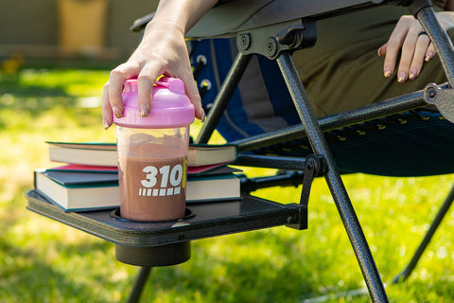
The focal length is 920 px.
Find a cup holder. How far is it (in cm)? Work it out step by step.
Location: (118, 217)
Edge pixels: (111, 217), (195, 215)
Apparent size = √((195 - 111)² + (217 - 215)²) = 84 px
Real size ≈ 10.4 cm
Depth = focal length · real size / apparent size = 920 · 10.4 / 84 = 113.9 cm
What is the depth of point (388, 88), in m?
1.296
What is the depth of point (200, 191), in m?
1.196
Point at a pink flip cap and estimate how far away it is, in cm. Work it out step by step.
Location: (161, 105)
Edge pixels: (113, 116), (191, 103)
Apparent size = √((191 - 113)² + (116 - 103)²) = 79 px
Real size ≈ 8.9 cm
Depth = focal length · real size / apparent size = 920 · 8.9 / 79 = 103.6 cm
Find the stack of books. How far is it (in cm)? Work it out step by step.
Location: (102, 175)
Edge pixels: (34, 177), (238, 169)
Apparent size = √((238 - 34)² + (177 - 169)²) = 204 px
Real size ≈ 26.9 cm
Depth = focal length · real size / apparent size = 920 · 26.9 / 204 = 121.3 cm
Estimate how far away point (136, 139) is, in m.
1.051
